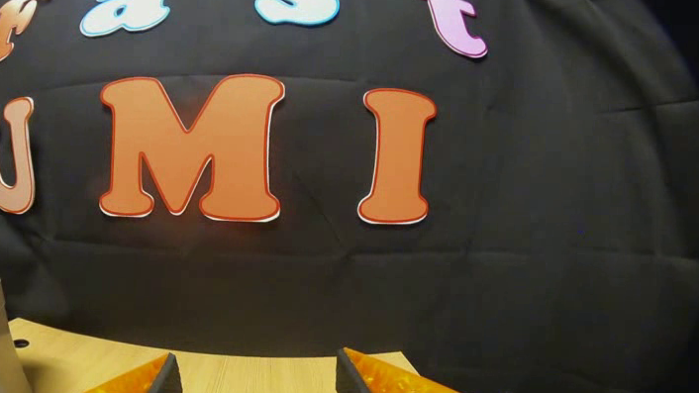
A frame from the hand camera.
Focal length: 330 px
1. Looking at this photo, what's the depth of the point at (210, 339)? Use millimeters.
580 mm
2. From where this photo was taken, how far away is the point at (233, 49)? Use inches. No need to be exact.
21 in
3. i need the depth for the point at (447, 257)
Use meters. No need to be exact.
0.67 m
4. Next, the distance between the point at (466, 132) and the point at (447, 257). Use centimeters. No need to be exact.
31 cm
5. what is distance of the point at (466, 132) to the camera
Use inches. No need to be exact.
26 in
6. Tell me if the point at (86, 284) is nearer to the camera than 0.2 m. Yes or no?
no
